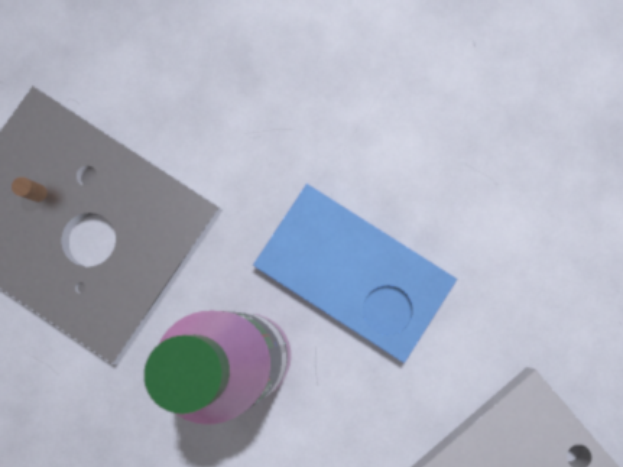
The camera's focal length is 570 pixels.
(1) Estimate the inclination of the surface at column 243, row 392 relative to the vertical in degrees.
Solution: 27°
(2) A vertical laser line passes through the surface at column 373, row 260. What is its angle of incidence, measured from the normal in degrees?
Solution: 0°
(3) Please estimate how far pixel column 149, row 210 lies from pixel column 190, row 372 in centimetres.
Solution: 15 centimetres
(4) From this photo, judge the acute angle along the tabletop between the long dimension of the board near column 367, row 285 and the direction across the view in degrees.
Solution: 33°
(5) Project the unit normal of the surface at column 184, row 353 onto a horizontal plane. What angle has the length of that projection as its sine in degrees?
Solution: 0°
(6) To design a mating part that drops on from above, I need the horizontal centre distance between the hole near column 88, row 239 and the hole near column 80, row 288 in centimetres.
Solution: 3 centimetres
